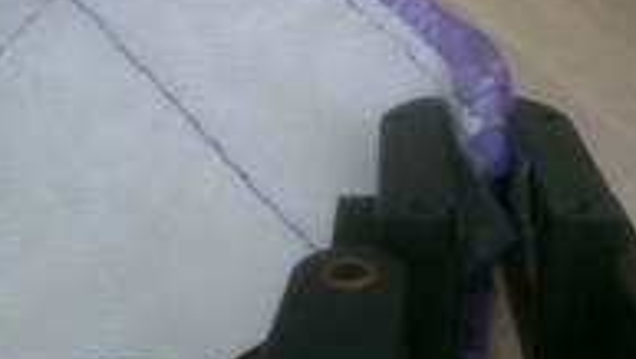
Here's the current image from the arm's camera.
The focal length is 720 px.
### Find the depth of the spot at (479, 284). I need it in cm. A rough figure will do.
8cm.

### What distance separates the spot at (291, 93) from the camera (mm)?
104mm.

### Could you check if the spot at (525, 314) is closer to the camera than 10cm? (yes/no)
Yes.

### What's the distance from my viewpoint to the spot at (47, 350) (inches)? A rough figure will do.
4in.

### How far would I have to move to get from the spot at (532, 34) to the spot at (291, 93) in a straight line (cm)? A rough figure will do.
5cm.

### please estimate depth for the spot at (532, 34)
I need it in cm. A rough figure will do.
12cm.

